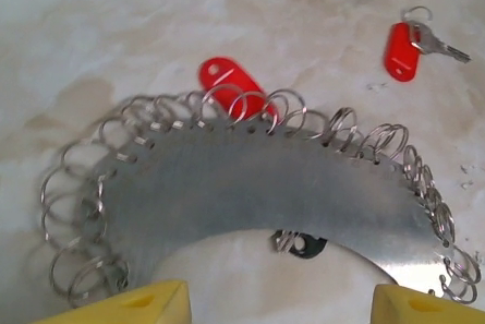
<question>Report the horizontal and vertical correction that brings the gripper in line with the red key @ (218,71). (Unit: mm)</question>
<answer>left 32 mm, then up 10 mm</answer>
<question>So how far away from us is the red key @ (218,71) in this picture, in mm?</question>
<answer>219 mm</answer>
